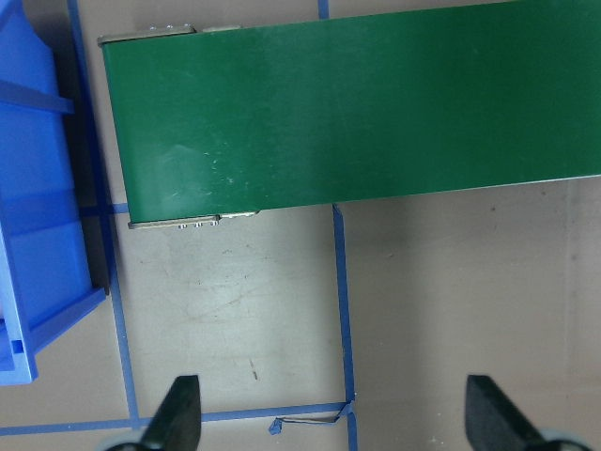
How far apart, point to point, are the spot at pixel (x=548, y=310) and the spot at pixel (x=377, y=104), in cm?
They're about 29.6cm apart.
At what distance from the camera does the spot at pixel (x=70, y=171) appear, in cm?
It's about 42.7cm away.
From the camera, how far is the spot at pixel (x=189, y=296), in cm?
I'd estimate 46.0cm.
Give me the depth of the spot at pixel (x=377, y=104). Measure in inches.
The spot at pixel (x=377, y=104) sits about 14.4in away.
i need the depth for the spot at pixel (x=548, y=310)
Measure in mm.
Somewhere near 466mm.
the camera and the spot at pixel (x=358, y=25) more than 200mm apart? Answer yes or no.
yes
